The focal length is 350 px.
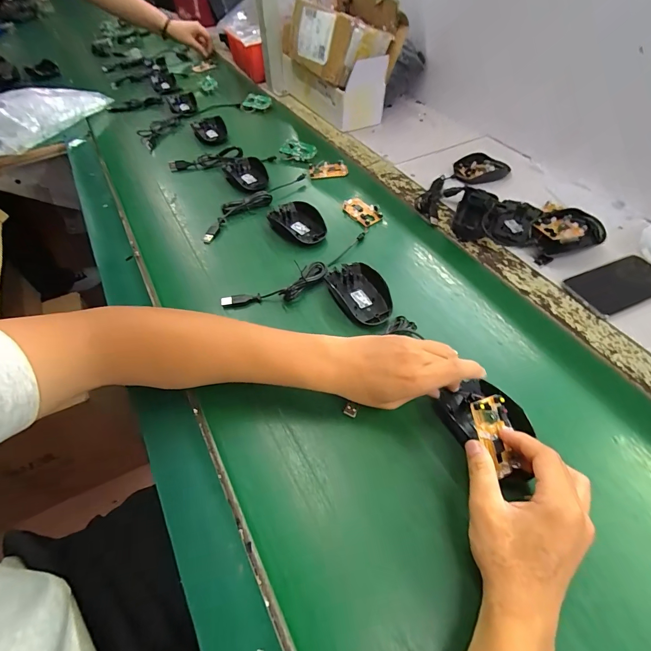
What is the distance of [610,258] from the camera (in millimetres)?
481

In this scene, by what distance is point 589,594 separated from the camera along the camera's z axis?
0.264 meters

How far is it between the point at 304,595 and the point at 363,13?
2.882 feet

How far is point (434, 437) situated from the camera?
1.145 feet

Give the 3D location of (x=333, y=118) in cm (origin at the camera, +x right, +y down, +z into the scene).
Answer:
(1.6, -42.1, 70.6)

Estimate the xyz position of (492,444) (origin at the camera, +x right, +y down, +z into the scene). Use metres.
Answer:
(0.146, 0.104, 0.303)

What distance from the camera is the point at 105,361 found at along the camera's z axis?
0.968 feet

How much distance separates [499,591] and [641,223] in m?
0.563

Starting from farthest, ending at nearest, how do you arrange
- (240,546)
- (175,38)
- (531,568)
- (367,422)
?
1. (175,38)
2. (367,422)
3. (240,546)
4. (531,568)

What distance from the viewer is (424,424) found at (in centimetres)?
35.2

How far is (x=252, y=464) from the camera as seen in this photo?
32.5 centimetres

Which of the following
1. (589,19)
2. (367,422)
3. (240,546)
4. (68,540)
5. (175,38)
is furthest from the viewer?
(175,38)

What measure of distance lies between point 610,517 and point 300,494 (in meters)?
0.269

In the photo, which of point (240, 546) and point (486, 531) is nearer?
point (486, 531)

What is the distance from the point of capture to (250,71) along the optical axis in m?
0.933

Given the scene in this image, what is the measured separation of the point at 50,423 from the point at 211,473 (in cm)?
70.1

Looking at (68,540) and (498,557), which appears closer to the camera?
(498,557)

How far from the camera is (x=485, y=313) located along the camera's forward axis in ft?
1.387

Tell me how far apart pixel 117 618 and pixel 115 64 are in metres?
1.334

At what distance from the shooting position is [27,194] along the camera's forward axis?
75.0cm

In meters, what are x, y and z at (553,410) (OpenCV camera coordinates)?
(0.234, 0.088, 0.358)

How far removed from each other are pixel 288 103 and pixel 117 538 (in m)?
0.882

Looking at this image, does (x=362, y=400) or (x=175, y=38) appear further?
(x=175, y=38)
